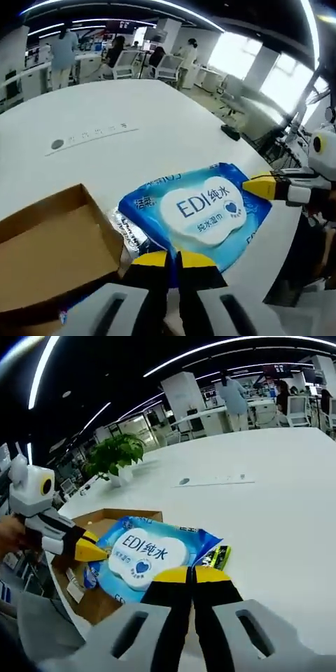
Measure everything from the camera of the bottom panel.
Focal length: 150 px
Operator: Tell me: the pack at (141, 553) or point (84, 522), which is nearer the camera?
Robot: the pack at (141, 553)
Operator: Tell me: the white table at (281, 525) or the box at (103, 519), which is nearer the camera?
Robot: the white table
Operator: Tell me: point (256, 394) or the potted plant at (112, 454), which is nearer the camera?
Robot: the potted plant at (112, 454)
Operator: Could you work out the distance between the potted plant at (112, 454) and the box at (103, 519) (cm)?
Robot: 35.1 cm
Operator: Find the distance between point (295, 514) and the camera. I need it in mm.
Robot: Maybe 222 mm.
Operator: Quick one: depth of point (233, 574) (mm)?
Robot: The camera is 211 mm from point (233, 574).
